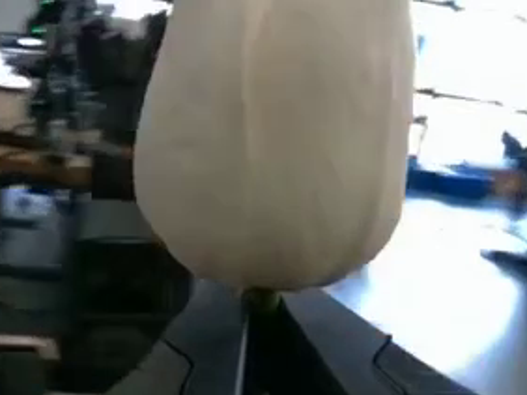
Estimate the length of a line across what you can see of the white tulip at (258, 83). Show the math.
Physical size ≈ 3.7 cm
Edges: (152, 76), (411, 94)
Size in the image = √((411 - 152)² + (94 - 76)²) = 260 px
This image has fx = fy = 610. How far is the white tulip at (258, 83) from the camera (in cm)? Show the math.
Depth = focal length · physical size / size in the image = 610 · 3.7 / 260 = 8.7 cm
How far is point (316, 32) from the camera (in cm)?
8.2
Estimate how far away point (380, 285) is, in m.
3.223
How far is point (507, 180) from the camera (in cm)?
482.7
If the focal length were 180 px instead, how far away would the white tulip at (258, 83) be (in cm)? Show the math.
Depth = focal length · physical size / size in the image = 180 · 3.7 / 260 = 2.6 cm
